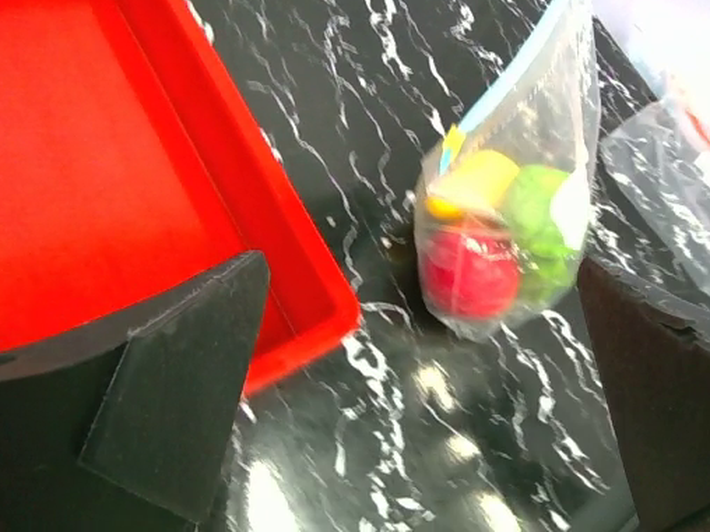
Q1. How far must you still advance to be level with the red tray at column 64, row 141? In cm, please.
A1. 19.6 centimetres.

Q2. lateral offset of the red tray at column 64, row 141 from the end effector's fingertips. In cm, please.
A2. Left by 25.7 centimetres.

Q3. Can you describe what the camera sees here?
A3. A dark, marble-patterned surface holds a bright red tray and a clear plastic bag with colorful, fruit-like items inside. More clear plastic is partly visible at the right edge. Two dark gripper fingers reach in from the lower corners.

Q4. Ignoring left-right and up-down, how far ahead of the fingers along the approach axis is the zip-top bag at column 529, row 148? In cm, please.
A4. 18.2 centimetres.

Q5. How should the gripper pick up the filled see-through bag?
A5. Grip it gently around its filled part.

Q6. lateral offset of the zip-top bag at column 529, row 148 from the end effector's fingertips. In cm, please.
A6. Right by 6.7 centimetres.

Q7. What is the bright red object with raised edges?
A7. It is a tray or shallow bin.

